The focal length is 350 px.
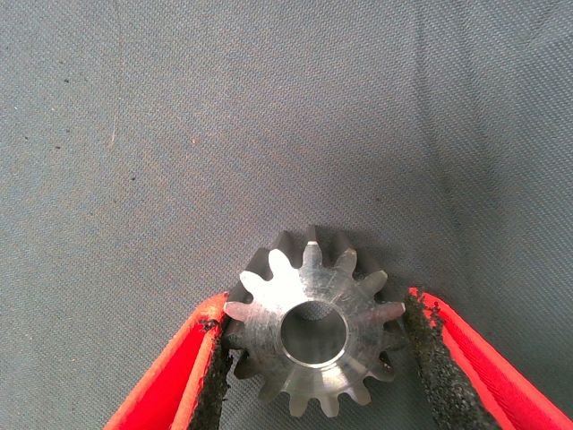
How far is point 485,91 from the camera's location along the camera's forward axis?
0.094 m

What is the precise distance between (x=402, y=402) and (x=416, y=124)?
0.277ft

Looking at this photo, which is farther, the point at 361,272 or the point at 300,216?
the point at 300,216

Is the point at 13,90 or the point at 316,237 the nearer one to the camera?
the point at 316,237

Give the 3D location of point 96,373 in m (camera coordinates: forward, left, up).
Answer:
(0.113, 0.065, -0.054)

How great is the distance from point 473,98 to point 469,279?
0.052 m

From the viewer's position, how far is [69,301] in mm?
110

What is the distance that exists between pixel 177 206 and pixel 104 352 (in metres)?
0.056

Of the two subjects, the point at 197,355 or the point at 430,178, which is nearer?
the point at 197,355

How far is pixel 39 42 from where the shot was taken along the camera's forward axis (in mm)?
101

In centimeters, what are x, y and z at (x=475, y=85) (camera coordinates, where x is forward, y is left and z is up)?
(9.4, -5.1, 3.4)

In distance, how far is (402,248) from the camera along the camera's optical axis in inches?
3.95

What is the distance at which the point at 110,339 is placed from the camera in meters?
0.111

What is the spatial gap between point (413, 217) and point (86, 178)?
0.099 meters

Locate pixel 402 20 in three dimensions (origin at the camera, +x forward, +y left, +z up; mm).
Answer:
(93, -30, 52)

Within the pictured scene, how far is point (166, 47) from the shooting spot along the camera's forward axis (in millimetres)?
98

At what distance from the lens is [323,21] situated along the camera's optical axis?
9.4cm

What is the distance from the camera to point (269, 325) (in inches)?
3.07

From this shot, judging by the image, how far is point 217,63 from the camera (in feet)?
0.321

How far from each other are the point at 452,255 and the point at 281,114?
0.064 m

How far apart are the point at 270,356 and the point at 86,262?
0.070 meters
